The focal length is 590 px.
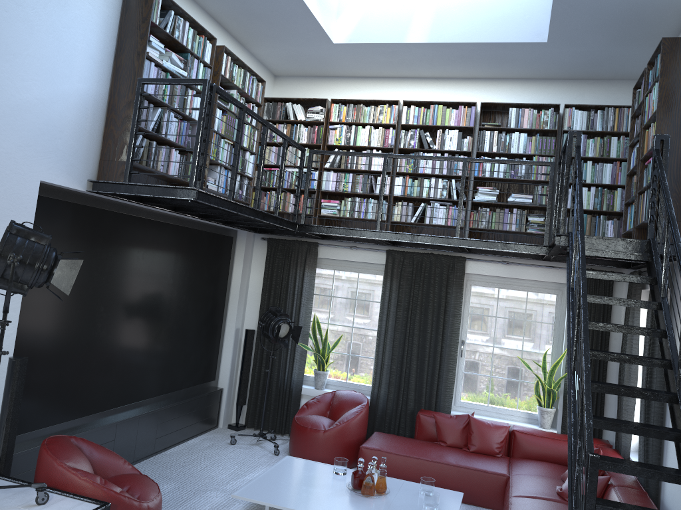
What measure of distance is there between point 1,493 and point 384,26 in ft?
17.4

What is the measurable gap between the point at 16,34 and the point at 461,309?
505 centimetres

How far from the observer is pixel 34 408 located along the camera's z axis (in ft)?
14.6

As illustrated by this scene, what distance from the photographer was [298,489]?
4.78m

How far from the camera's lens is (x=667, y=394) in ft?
11.1

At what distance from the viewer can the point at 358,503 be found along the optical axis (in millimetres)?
4628

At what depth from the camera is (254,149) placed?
6766 mm

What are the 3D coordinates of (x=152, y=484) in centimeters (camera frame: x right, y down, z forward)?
(-131, 177, 411)

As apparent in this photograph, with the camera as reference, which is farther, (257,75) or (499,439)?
(257,75)

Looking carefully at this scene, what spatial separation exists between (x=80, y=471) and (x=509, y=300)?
15.8ft

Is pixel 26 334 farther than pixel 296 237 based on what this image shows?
No

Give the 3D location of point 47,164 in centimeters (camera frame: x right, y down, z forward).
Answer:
(-209, -48, 421)

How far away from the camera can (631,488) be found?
15.2 feet

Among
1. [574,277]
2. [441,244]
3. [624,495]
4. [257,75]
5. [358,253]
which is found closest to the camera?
[574,277]

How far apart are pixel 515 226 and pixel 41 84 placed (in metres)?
4.75

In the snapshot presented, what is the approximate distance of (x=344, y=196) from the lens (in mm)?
7335

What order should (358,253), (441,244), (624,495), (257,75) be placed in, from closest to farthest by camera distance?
(624,495)
(441,244)
(257,75)
(358,253)

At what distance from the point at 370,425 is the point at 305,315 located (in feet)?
4.95

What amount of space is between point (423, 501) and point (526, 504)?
0.81m

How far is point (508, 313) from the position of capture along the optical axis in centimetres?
679

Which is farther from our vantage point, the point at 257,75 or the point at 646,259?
the point at 257,75

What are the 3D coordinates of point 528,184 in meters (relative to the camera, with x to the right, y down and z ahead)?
(2.15, -0.53, 6.73)

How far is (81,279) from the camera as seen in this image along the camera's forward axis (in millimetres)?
4804
